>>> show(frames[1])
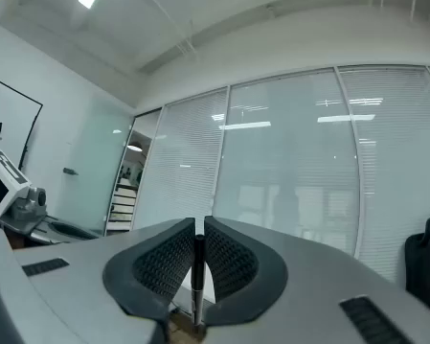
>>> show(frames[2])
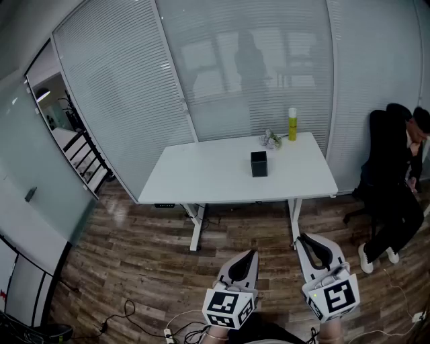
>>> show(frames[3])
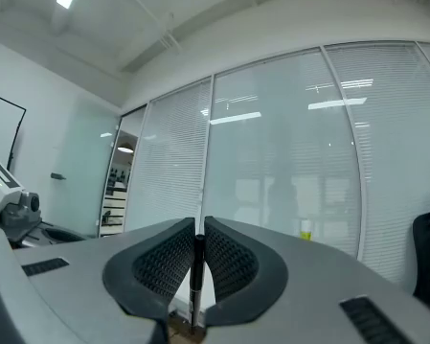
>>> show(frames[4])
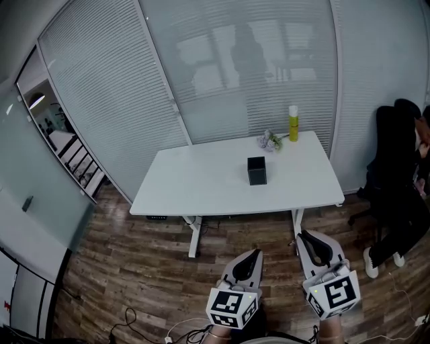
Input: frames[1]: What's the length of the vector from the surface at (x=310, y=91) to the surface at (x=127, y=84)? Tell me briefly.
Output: roughly 3.12 meters
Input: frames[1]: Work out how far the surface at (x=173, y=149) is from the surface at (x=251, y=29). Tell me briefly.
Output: Somewhere around 2.10 meters.
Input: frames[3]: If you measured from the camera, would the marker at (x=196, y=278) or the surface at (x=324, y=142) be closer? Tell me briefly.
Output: Going with the marker at (x=196, y=278).
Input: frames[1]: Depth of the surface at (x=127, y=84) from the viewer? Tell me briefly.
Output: Around 2.27 meters.
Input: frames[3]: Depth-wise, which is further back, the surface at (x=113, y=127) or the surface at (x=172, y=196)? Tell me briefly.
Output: That would be the surface at (x=113, y=127).
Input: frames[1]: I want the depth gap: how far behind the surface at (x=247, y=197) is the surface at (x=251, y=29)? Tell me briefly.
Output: Approximately 0.33 meters.
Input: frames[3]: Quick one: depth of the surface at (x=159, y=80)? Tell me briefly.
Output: It's about 1.82 meters away.
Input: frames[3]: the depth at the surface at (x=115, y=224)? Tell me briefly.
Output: Estimated at 2.26 meters.
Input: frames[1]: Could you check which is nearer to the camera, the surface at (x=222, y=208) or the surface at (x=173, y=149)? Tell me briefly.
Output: Going with the surface at (x=222, y=208).
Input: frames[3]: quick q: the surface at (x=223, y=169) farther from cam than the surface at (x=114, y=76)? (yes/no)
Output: No.
